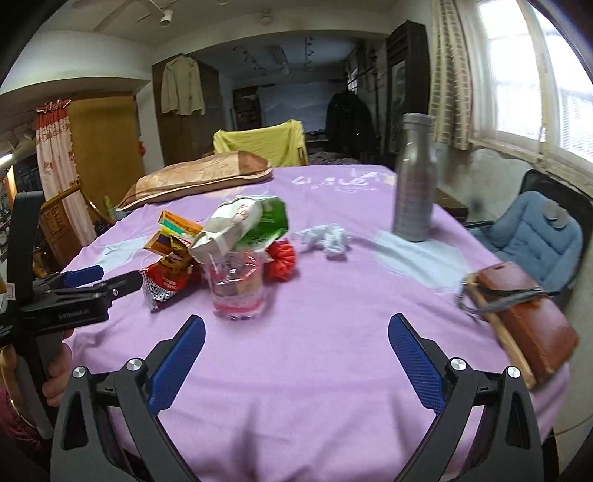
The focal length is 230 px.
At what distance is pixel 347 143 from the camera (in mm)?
2404

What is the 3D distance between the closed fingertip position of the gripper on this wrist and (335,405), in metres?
0.09

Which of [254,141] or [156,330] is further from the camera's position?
[254,141]

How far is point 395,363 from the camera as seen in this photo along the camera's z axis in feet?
0.58

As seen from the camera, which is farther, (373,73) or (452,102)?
(373,73)

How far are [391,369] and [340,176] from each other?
684 mm

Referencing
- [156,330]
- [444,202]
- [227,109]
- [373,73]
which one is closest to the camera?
[156,330]

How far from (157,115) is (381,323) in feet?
9.52

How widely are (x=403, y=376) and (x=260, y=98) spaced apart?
5.57m

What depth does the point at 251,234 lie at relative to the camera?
0.29 metres

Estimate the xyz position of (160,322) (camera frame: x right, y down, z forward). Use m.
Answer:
(-0.171, 0.087, 0.238)

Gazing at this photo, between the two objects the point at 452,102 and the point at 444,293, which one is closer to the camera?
the point at 444,293

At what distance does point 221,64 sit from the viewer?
8.876 feet

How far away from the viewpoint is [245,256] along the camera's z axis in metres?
0.23

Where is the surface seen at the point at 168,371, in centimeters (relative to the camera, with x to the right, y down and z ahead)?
(-5.0, 4.6, 6.9)

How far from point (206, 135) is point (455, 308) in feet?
10.01

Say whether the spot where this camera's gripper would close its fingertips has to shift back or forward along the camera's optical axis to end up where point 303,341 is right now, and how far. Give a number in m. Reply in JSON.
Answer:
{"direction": "forward", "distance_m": 0.083}

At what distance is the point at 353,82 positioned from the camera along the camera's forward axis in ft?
9.62

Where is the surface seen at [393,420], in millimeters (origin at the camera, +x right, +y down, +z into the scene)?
(72, 127, 127)

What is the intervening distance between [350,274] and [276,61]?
15.244ft

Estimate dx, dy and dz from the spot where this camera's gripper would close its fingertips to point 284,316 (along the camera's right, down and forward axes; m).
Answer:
(-0.016, 0.033, 0.116)

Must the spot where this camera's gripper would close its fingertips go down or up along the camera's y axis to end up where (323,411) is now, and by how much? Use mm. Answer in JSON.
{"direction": "down", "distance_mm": 84}

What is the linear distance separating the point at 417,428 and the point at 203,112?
269.1 centimetres

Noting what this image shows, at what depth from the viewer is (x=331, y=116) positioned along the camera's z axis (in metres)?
2.28

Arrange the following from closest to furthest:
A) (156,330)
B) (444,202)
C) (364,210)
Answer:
(156,330)
(364,210)
(444,202)

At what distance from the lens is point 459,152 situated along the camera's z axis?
3.806ft

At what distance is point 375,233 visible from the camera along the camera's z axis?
0.38m
